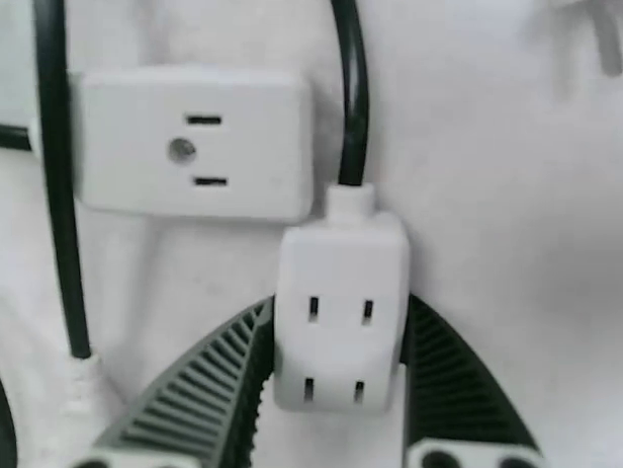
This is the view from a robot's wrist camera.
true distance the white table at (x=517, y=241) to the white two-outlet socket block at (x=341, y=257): 2.0 in.
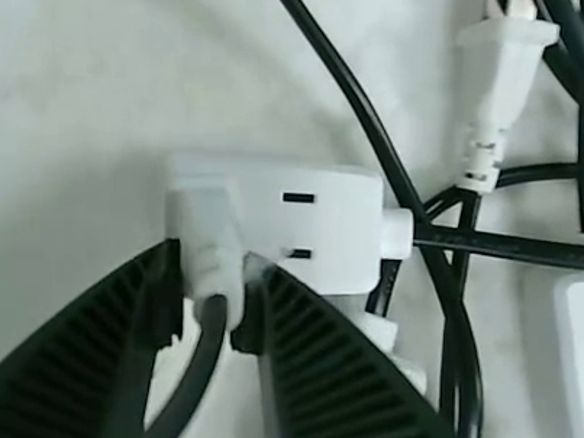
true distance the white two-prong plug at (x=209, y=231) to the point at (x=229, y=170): 0.7 in.
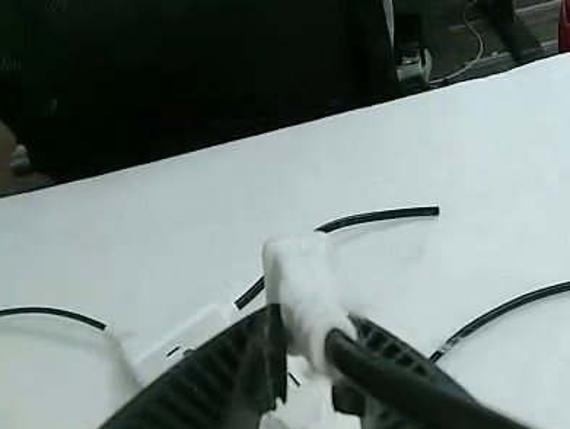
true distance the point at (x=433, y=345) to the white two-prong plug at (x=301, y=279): 6.9 in.
